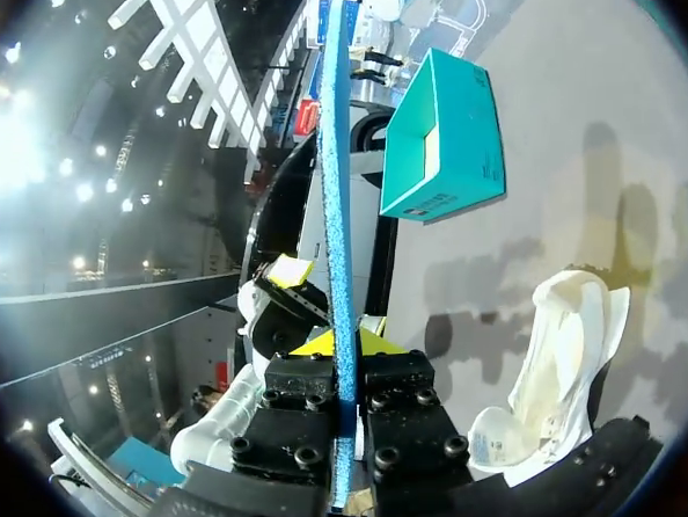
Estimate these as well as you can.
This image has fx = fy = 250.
### How much distance lies between pixel <213, 67> and pixel <211, 161>, point to point?
[A] 220 cm
[B] 416 cm
A

### Which has the larger depth value, pixel <216, 99> or pixel <404, 136>?
[A] pixel <404, 136>
[B] pixel <216, 99>
B

### Determine the additional camera distance of pixel <213, 67> over pixel <518, 146>.
[A] 683 cm
[B] 322 cm
[C] 72 cm
[D] 152 cm
B

### what's the real distance pixel <298, 93> to pixel <216, 99>
[A] 344 cm
[B] 524 cm
[C] 227 cm
C

### Report the depth value at pixel <298, 93>.
[A] 349 cm
[B] 538 cm
[C] 226 cm
[D] 830 cm
B

### Which is farther out, pixel <162, 195> or pixel <211, 161>?
[A] pixel <211, 161>
[B] pixel <162, 195>
A

